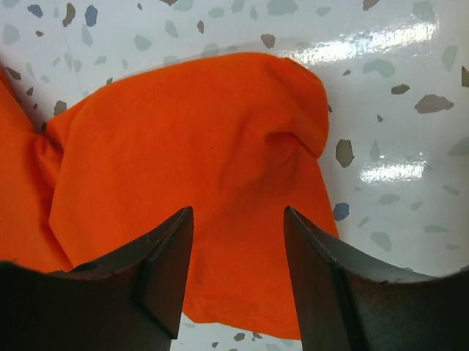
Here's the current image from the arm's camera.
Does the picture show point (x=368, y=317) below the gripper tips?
yes

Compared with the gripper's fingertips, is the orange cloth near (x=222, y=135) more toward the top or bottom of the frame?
top

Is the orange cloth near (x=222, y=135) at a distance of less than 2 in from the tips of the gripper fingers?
no

